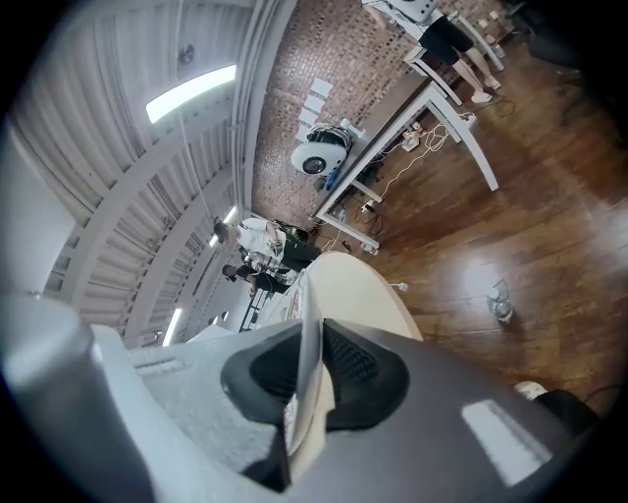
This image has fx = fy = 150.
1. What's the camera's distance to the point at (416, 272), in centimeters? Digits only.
90.7
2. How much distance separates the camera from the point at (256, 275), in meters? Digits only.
2.159
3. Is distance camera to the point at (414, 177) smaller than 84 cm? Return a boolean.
False
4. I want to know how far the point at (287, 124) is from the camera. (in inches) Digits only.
83.0
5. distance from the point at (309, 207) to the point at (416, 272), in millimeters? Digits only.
3322
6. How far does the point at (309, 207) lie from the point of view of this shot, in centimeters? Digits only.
385.1
